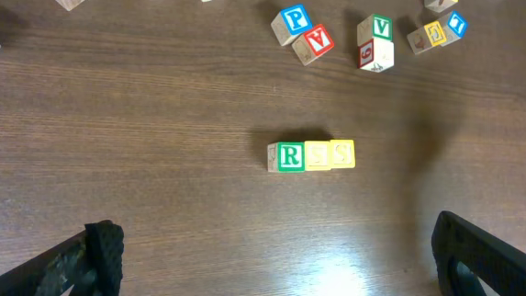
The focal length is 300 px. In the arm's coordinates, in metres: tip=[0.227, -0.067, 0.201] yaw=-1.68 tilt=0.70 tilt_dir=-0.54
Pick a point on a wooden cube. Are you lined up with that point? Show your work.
Wooden cube: pixel (314, 43)
Spot straight below the gripper: (195, 199)
Error right in the picture ≈ 0.120 m
Error up in the picture ≈ 0.171 m
Picture right, in the arm's axes = (cos(yaw), sin(yaw)) = (cos(-1.68), sin(-1.68)) = (-0.109, -0.994)
Picture up, in the arm's axes = (-sin(yaw), cos(yaw)) = (0.994, -0.109)
Move = error right · picture right + error up · picture up = 0.120 · (-0.109, -0.994) + 0.171 · (0.994, -0.109) = (0.157, -0.138) m
Goal = tip + move = (0.227, -0.067) + (0.157, -0.138) = (0.384, -0.205) m
Length of the move = √(0.157² + (-0.138)²) = 0.209 m
Lined up (within 0.02 m)? 0.209 ≥ 0.02, so no
